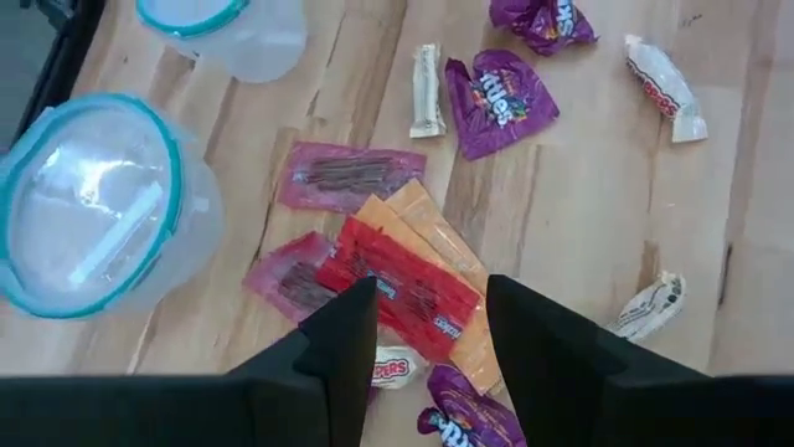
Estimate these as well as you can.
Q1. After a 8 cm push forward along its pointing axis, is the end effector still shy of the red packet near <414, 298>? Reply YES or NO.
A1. YES.

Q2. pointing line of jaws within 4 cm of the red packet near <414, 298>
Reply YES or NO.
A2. NO.

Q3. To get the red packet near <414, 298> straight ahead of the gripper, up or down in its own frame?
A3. Down.

